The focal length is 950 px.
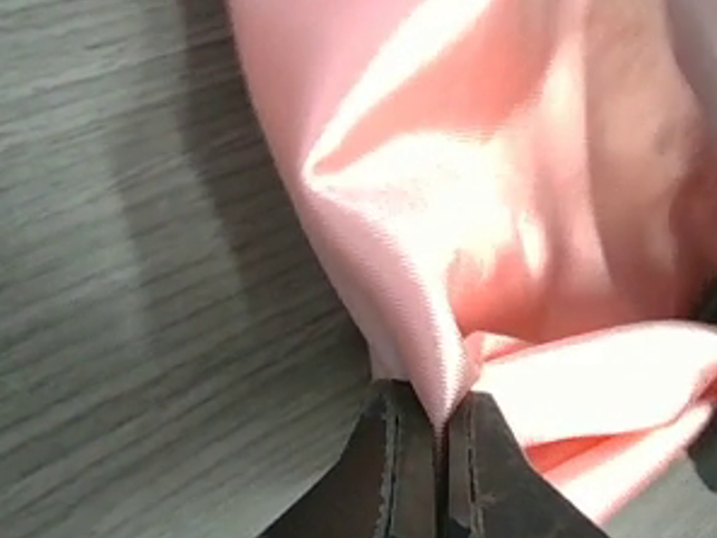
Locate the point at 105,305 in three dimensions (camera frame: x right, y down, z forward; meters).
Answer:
(-0.038, 0.006, 0.149)

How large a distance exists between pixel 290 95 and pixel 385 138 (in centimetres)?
2.0

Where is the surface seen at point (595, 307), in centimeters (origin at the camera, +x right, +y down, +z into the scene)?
(5.0, 0.8, 19.7)

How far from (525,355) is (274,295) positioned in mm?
45

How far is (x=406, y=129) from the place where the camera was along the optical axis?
168mm

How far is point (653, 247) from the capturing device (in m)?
0.207

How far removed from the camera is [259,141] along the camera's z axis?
0.528ft

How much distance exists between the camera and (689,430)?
0.612ft

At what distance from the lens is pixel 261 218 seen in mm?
163

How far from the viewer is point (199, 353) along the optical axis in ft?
0.520

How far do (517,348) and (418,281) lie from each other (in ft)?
0.122

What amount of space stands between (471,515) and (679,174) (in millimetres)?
141

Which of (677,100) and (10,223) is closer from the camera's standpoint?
(10,223)

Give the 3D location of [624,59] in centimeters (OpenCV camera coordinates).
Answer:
(5.8, -4.5, 20.1)

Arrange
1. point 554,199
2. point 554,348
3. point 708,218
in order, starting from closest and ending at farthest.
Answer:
point 554,348 < point 554,199 < point 708,218

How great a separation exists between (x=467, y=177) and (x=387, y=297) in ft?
0.150

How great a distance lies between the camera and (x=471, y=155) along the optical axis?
180mm

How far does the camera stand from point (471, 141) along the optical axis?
18.0cm

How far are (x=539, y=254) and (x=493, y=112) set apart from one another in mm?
30

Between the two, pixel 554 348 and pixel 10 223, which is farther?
pixel 554 348

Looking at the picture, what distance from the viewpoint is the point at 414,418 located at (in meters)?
0.125

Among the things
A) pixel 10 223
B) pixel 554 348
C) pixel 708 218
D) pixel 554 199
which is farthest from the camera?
pixel 708 218

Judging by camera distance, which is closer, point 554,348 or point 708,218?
point 554,348
